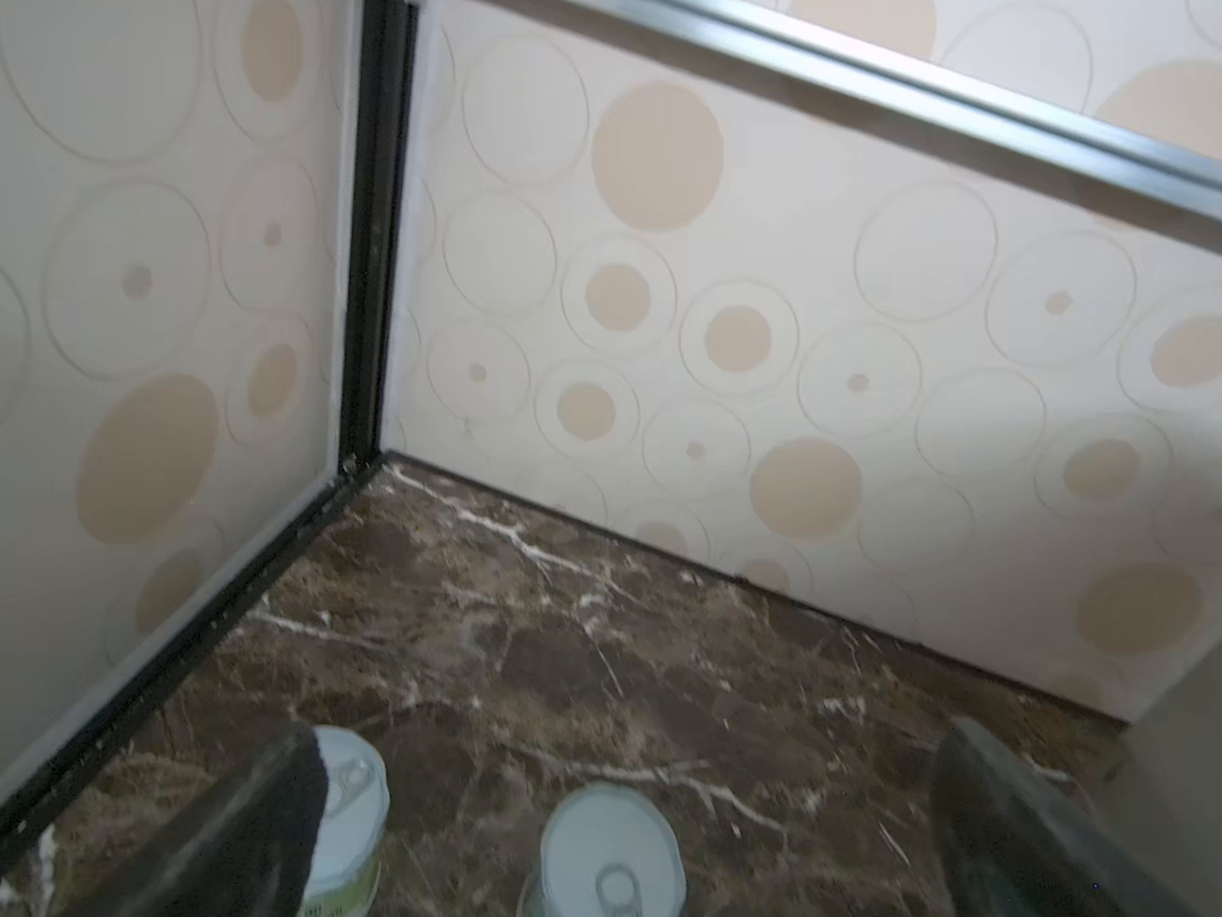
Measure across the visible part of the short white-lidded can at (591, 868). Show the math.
Real size ≈ 7.5 cm
Opposite edges: (535, 868), (682, 868)
Size in pixels = 682 - 535 = 147 px
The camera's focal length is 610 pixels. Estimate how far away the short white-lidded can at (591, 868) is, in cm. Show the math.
Depth = focal length × real size / size in pixels = 610 × 7.5 / 147 = 31.1 cm
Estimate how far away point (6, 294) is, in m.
0.27
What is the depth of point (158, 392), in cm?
37.3
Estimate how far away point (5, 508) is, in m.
0.30
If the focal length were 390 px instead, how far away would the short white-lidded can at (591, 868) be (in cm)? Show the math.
Depth = focal length × real size / size in pixels = 390 × 7.5 / 147 = 19.9 cm
